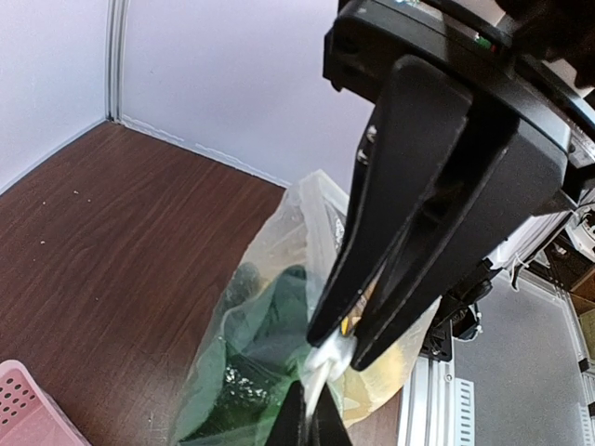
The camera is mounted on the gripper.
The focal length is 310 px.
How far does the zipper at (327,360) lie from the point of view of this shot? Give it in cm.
8.3 cm.
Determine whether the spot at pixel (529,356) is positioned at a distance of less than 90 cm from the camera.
Yes.
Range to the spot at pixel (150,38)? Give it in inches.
19.6 in.
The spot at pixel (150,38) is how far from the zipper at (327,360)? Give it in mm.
678 mm.
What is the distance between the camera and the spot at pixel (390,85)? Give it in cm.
6.4 cm.
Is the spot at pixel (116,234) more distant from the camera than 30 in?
No.
